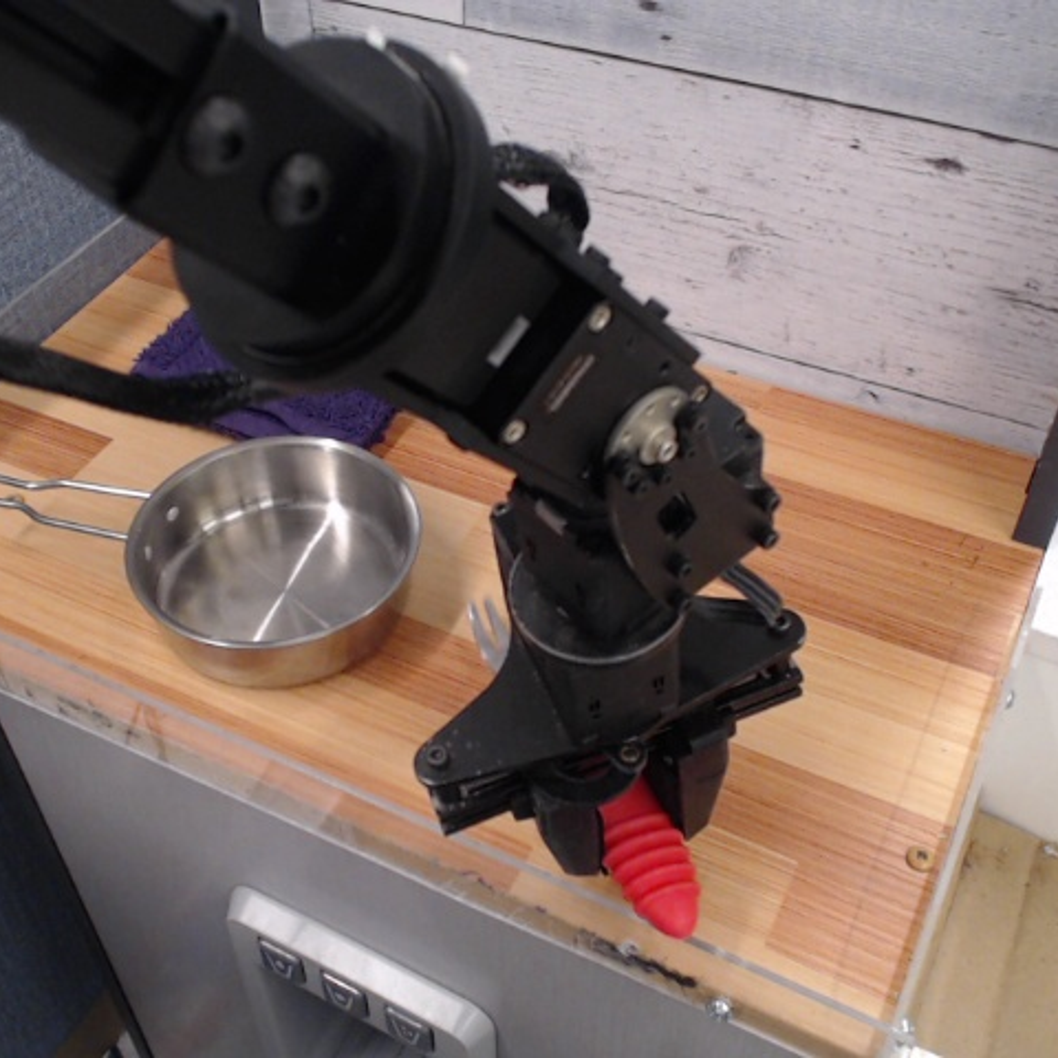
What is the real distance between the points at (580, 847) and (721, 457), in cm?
14.1
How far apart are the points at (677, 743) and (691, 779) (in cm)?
1.1
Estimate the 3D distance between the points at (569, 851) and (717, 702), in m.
0.056
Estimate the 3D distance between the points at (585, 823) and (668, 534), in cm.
11.4
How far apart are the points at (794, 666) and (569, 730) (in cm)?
6.7
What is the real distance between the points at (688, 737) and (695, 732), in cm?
0.3
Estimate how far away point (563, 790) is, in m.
0.328
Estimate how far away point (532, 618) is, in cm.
28.9
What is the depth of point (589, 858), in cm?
35.8
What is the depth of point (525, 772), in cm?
33.0
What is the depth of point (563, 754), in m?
0.319
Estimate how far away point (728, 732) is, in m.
0.334
